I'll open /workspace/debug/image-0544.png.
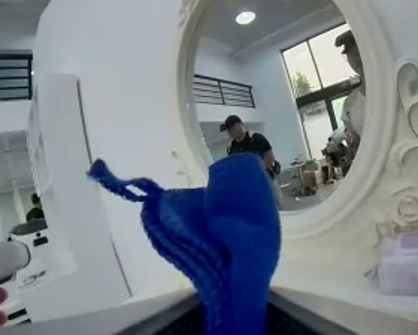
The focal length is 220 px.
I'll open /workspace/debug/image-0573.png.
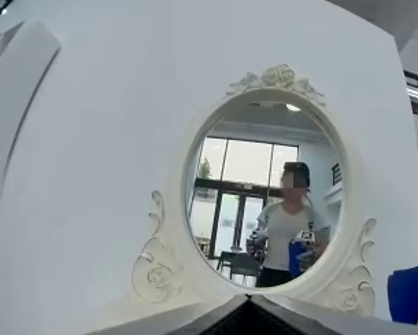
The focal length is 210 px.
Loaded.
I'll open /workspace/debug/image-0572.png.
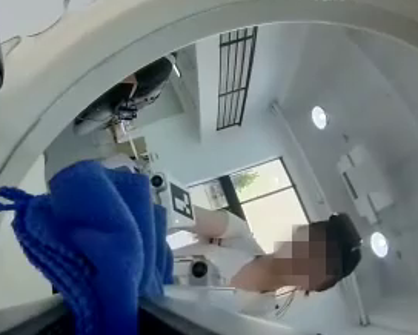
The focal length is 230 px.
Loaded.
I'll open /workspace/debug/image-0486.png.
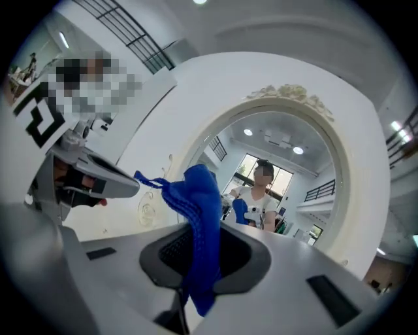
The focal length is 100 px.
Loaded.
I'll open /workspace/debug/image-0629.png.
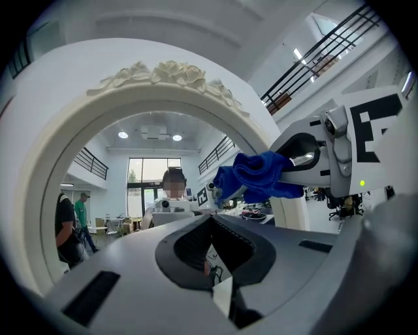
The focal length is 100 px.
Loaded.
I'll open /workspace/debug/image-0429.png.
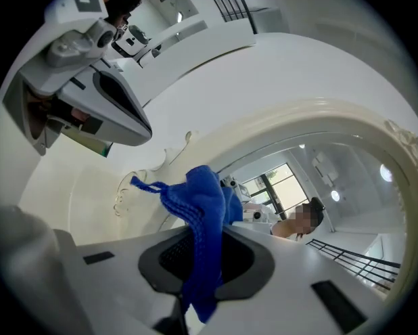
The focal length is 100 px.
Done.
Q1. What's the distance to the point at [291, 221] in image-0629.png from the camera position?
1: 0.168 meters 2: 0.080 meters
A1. 1: 0.168 meters

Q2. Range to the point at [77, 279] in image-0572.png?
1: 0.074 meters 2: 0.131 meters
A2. 1: 0.074 meters

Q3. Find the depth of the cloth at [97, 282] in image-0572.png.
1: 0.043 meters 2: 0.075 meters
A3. 2: 0.075 meters

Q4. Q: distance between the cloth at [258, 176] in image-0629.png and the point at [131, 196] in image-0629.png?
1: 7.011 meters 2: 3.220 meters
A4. 1: 7.011 meters

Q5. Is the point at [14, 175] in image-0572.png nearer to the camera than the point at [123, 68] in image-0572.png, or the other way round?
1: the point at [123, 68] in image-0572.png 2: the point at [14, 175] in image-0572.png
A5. 2: the point at [14, 175] in image-0572.png

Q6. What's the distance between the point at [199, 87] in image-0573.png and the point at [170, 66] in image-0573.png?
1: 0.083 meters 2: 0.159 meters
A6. 2: 0.159 meters

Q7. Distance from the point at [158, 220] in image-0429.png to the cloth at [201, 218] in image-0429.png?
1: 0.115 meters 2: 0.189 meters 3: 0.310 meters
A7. 1: 0.115 meters

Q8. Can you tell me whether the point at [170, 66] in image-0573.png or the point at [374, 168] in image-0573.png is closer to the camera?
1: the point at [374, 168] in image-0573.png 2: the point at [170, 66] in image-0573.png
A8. 1: the point at [374, 168] in image-0573.png

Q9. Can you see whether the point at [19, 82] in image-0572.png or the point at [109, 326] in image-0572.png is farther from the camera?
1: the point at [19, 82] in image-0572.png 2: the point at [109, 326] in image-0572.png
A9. 1: the point at [19, 82] in image-0572.png

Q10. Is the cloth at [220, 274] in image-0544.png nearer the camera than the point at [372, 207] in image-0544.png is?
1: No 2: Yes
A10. 2: Yes

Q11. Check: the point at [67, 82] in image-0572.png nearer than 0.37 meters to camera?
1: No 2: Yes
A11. 2: Yes

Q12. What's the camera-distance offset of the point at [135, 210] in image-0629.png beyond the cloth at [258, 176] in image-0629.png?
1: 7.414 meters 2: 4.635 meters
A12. 2: 4.635 meters

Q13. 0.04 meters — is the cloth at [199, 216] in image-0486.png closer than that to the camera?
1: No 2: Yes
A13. 1: No

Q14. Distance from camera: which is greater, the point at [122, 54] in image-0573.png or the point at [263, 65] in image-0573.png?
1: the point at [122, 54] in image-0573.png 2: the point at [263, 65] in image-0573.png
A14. 1: the point at [122, 54] in image-0573.png

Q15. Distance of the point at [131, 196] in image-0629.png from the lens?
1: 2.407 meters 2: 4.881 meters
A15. 2: 4.881 meters

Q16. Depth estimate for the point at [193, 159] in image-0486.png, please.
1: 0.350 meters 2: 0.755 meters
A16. 1: 0.350 meters

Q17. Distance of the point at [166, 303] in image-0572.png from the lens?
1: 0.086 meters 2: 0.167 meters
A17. 1: 0.086 meters

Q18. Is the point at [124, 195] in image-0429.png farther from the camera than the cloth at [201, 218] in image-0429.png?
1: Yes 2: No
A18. 1: Yes

